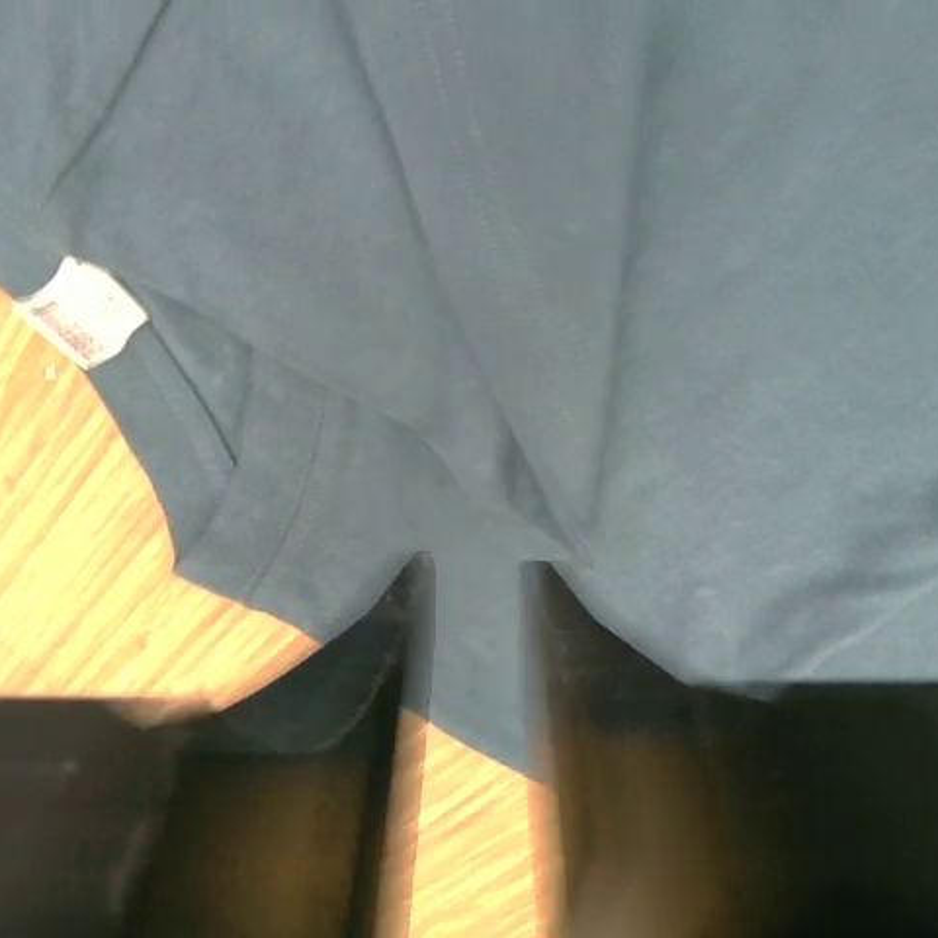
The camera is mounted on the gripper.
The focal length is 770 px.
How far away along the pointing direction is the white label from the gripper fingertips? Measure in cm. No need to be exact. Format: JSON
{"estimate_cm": 10}

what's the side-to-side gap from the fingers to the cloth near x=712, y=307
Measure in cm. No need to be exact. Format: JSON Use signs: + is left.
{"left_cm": -6}

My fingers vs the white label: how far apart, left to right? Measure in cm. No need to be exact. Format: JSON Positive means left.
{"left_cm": 12}

